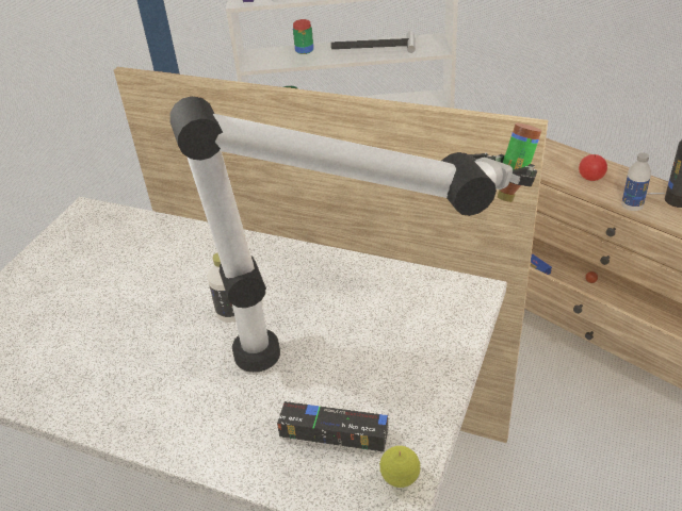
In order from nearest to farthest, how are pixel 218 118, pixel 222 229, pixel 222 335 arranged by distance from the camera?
pixel 218 118 < pixel 222 229 < pixel 222 335

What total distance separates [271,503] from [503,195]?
665 mm

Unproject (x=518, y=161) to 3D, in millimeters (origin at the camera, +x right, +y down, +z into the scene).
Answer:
(310, -165, 1335)

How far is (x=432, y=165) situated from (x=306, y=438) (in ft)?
1.663

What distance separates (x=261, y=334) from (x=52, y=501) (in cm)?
126.7

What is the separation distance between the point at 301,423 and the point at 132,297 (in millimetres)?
531

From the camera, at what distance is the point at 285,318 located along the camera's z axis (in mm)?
1510

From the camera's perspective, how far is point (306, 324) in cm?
149.5

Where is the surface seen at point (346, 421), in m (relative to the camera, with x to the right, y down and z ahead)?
(0.010, 0.276, 1.261)

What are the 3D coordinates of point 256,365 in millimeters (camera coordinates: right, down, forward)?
(-156, 203, 1390)

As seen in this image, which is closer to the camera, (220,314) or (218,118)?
(218,118)

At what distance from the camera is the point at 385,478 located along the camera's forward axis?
3.882ft

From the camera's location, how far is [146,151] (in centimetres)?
208.5

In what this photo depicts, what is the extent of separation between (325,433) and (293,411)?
68mm

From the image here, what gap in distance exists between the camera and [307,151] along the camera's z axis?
109.7 centimetres

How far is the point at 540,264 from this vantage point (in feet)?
8.228

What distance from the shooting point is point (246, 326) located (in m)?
1.350

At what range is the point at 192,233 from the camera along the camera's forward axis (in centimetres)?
174.4

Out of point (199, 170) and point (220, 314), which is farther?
point (220, 314)

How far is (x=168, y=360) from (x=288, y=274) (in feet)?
1.049

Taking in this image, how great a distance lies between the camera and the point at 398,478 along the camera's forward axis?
3.831ft

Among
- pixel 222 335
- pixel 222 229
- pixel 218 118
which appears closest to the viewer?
pixel 218 118
